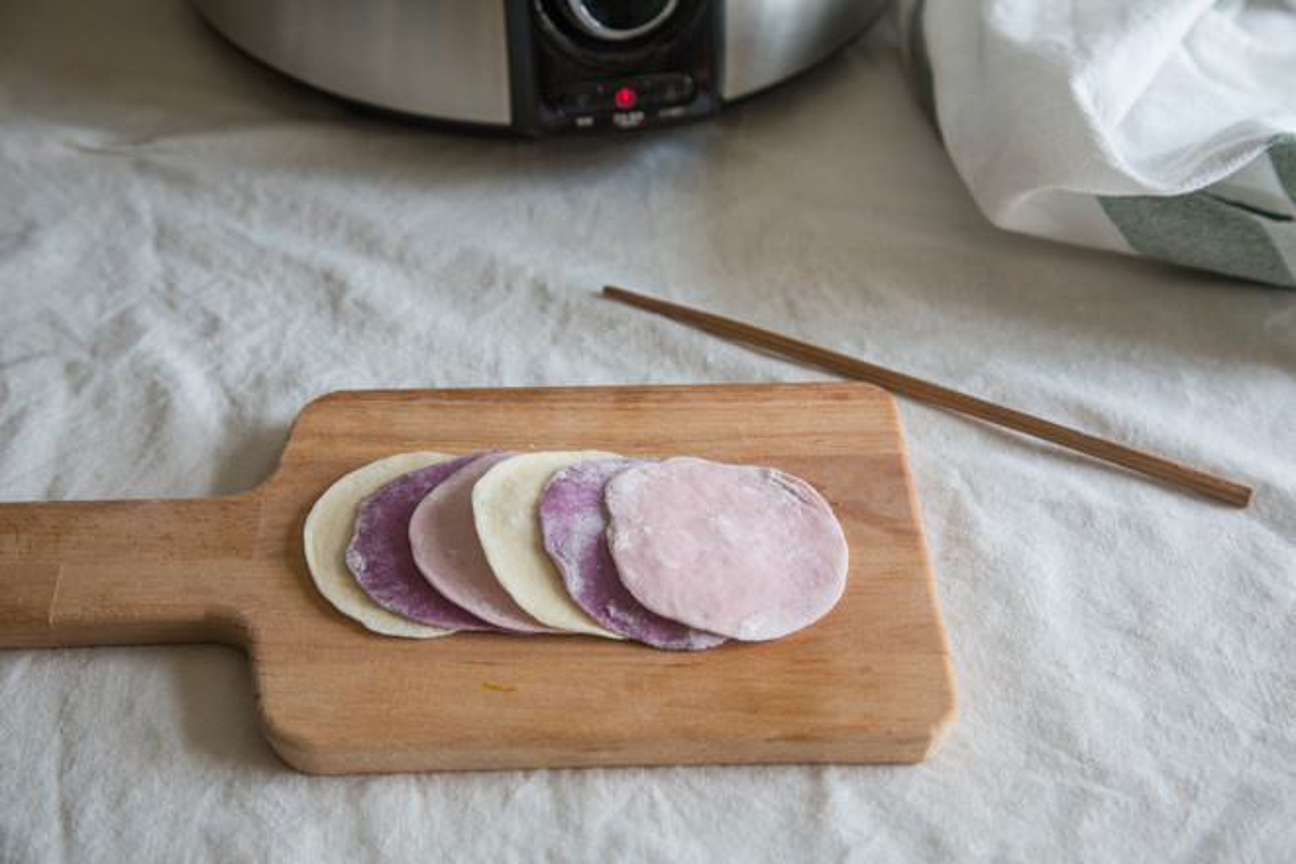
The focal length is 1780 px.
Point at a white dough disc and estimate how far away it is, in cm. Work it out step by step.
Location: (338, 537)
Opposite edges: (358, 468), (364, 625)
Size in pixels = √((364 − 358)² + (625 − 468)²) = 157 px
Real size ≈ 4.9 cm
Depth = focal length × real size ÷ size in pixels = 1780 × 4.9 ÷ 157 = 55.6 cm
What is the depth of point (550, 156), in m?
0.750
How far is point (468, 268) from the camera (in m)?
0.698
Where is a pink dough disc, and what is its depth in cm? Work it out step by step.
Location: (725, 546)
Opposite edges: (607, 511), (845, 582)
Size in pixels = √((845 − 607)² + (582 − 511)²) = 248 px
Real size ≈ 7.6 cm
Depth = focal length × real size ÷ size in pixels = 1780 × 7.6 ÷ 248 = 54.5 cm
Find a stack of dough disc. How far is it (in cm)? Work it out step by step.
Location: (576, 548)
Opposite edges: (305, 540), (843, 556)
Size in pixels = √((843 − 305)² + (556 − 540)²) = 538 px
Real size ≈ 16.5 cm
Depth = focal length × real size ÷ size in pixels = 1780 × 16.5 ÷ 538 = 54.6 cm
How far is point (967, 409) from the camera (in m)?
0.632
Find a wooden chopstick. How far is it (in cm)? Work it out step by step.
Location: (945, 397)
Opposite edges: (603, 291), (1245, 497)
Size in pixels = √((1245 − 603)² + (497 − 291)²) = 674 px
Real size ≈ 23.6 cm
Depth = focal length × real size ÷ size in pixels = 1780 × 23.6 ÷ 674 = 62.3 cm
